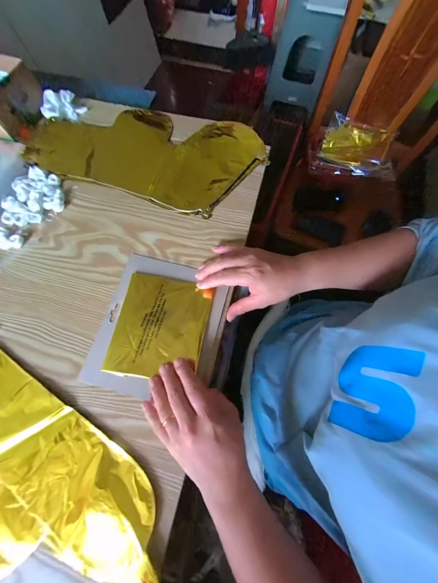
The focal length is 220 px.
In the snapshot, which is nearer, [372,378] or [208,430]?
[372,378]

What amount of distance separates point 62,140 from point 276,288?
508 millimetres

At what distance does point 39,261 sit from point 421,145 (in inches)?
46.13

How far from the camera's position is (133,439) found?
271 mm

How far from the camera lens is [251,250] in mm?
307

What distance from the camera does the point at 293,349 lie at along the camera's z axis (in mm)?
376

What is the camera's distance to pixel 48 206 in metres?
0.371

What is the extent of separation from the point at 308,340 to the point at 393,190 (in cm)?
66.9

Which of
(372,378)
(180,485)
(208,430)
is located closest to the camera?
(372,378)

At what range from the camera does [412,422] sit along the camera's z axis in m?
0.154

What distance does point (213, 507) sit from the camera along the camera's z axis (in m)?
0.215

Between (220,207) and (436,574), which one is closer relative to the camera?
(436,574)

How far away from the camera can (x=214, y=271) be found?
296mm

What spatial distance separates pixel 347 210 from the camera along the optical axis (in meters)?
0.780

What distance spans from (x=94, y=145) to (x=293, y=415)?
0.602 metres

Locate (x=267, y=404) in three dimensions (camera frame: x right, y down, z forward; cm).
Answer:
(8.0, 18.7, 35.9)

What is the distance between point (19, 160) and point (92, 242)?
0.243m

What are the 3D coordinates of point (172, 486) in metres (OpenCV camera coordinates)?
(-0.054, 0.230, 0.254)

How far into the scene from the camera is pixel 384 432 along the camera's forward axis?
0.533 feet

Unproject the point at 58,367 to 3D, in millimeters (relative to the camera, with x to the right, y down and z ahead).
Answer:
(-223, 106, 299)

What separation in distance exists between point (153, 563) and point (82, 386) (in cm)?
20.5

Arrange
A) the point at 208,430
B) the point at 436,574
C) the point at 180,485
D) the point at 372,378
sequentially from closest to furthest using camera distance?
1. the point at 436,574
2. the point at 372,378
3. the point at 208,430
4. the point at 180,485

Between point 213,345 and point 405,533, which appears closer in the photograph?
point 405,533
